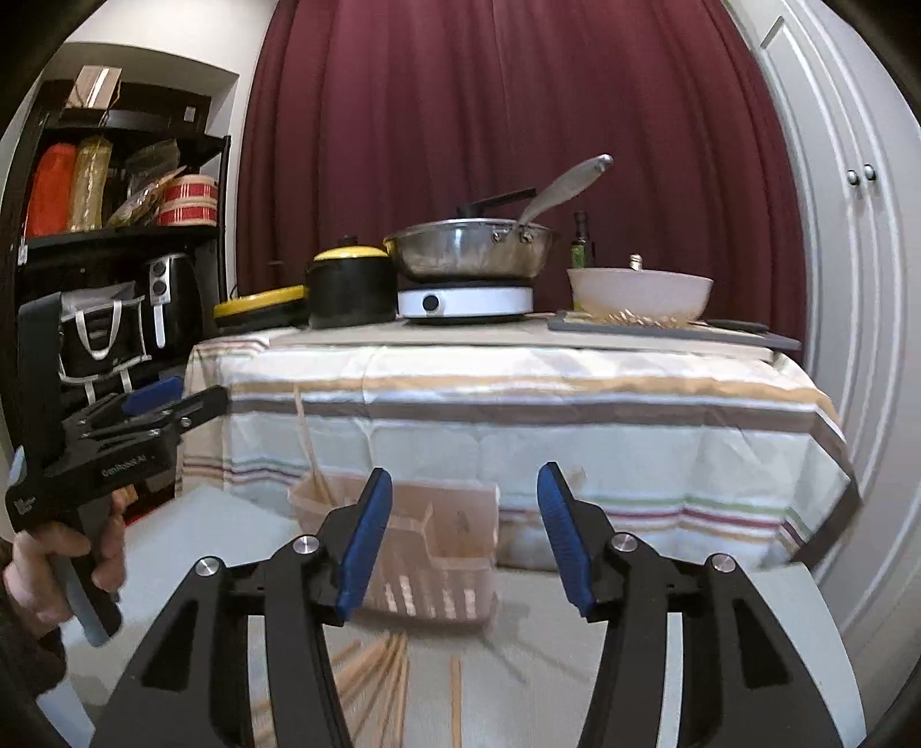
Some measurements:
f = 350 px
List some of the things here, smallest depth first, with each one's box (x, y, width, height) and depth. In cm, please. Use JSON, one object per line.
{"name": "wooden chopstick", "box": [352, 634, 54, 109], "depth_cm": 23.5}
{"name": "pink plastic basket", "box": [288, 473, 210, 150], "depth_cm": 26.0}
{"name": "wooden chopstick", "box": [294, 386, 44, 121], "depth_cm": 32.6}
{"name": "striped tablecloth", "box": [178, 325, 682, 243], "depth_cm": 35.8}
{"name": "white bowl", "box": [568, 268, 145, 54], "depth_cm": 45.3}
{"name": "gray cutting board", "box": [547, 312, 254, 40], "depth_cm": 48.1}
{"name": "stainless steel wok", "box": [384, 154, 228, 128], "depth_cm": 50.3}
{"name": "white portable stove", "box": [398, 280, 135, 43], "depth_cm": 54.8}
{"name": "black pot", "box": [306, 246, 91, 83], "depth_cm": 66.9}
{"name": "green glass bottle", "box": [570, 211, 21, 58], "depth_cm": 71.8}

